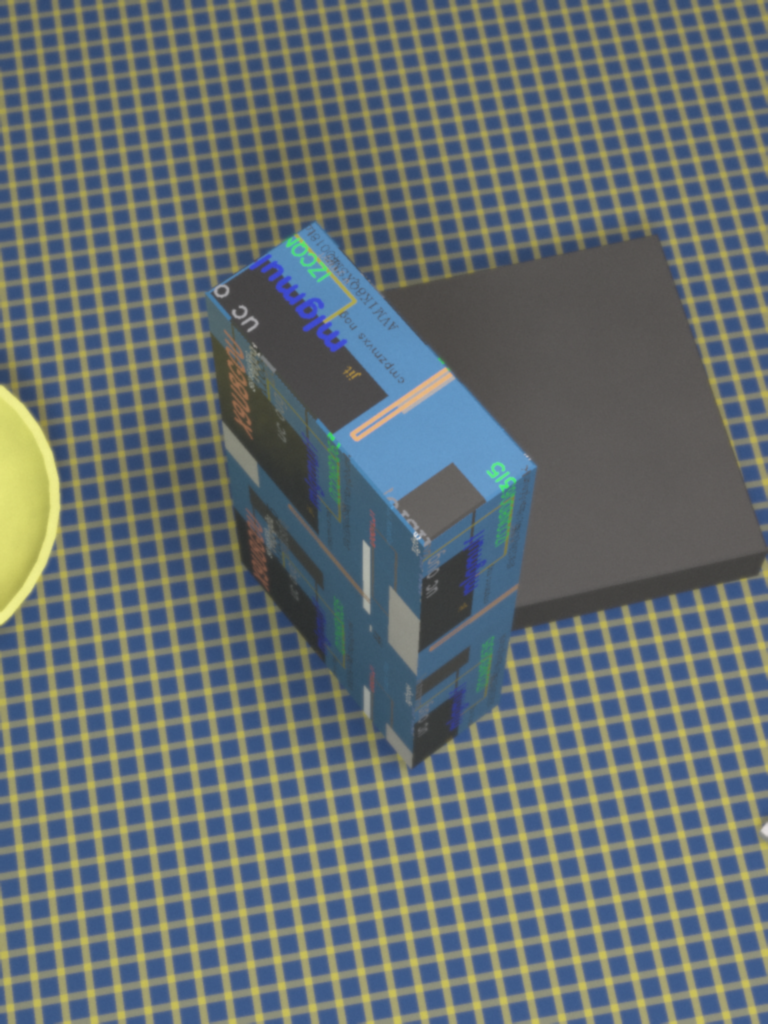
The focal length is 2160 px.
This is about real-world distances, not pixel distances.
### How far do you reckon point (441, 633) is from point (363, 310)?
Close to 9.5 centimeters.

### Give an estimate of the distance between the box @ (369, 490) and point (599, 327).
Straight line: 21.3 centimeters.

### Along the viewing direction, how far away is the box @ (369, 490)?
Its depth is about 53.7 centimeters.

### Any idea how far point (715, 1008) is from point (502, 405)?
About 20.5 centimeters apart.

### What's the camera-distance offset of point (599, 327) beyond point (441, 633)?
The gap is 13.6 centimeters.

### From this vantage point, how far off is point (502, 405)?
Around 71.5 centimeters.

